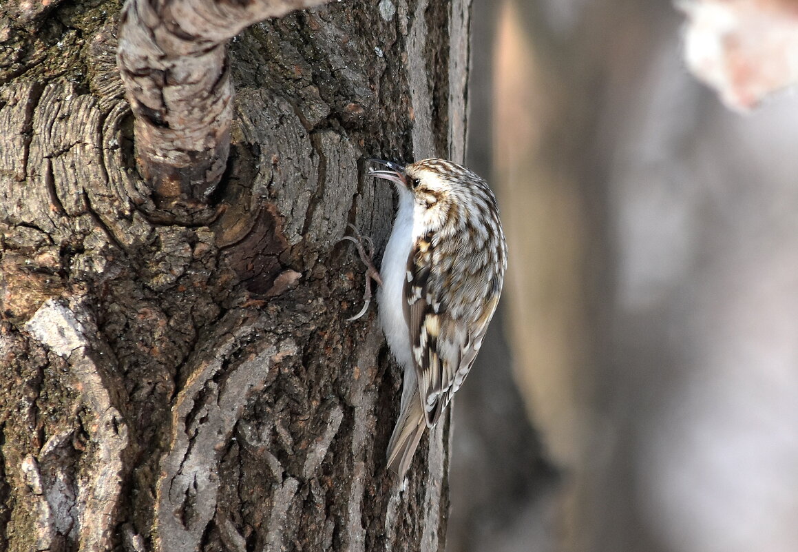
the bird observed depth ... 343 mm
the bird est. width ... 41 mm
